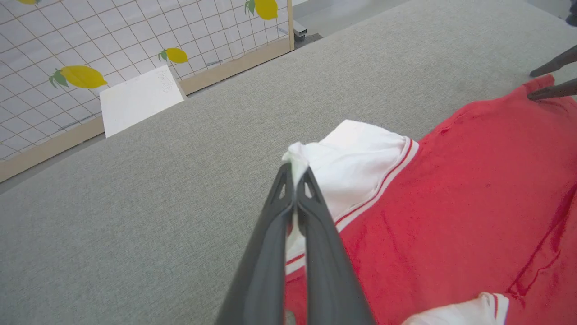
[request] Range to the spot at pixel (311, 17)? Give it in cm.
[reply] 107.4
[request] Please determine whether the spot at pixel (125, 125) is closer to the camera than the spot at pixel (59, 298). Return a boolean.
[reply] false
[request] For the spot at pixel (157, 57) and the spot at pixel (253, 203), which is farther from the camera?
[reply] spot at pixel (157, 57)
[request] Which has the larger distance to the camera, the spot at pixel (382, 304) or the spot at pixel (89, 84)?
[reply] spot at pixel (89, 84)
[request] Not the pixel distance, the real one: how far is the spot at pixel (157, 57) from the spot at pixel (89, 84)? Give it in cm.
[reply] 21.1
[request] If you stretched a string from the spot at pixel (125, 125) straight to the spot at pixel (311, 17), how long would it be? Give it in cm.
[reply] 95.4
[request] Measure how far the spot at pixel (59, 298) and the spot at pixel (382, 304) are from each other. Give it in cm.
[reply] 27.9
